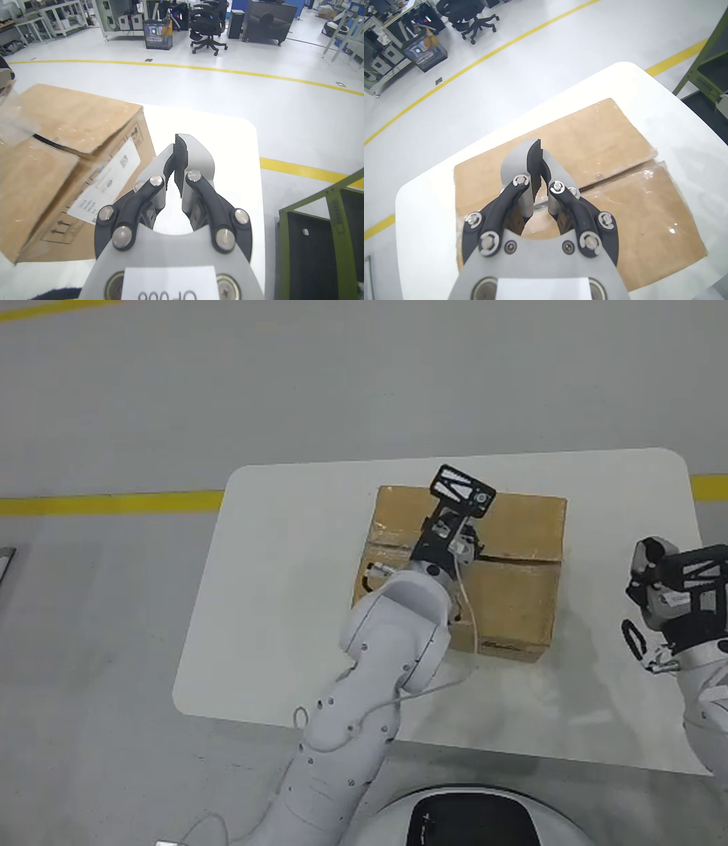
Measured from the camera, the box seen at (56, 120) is 0.22 m away.
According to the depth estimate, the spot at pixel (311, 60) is 2.05 m from the camera.
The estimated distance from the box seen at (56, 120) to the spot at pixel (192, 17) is 3.21 m.
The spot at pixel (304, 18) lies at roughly 3.73 m from the camera.
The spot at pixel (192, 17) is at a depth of 2.36 m.
